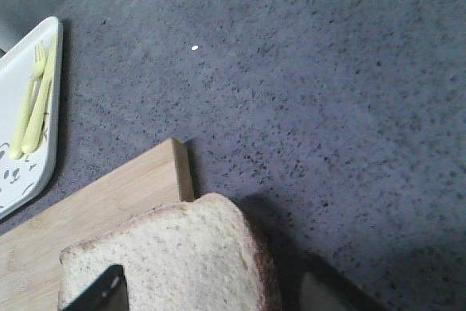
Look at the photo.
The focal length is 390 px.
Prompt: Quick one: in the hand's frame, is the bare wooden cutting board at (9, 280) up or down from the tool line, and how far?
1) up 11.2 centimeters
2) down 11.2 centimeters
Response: 2

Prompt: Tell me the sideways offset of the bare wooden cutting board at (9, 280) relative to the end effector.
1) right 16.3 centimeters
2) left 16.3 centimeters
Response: 2

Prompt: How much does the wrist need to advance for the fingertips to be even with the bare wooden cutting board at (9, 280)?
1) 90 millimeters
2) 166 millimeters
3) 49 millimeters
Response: 2

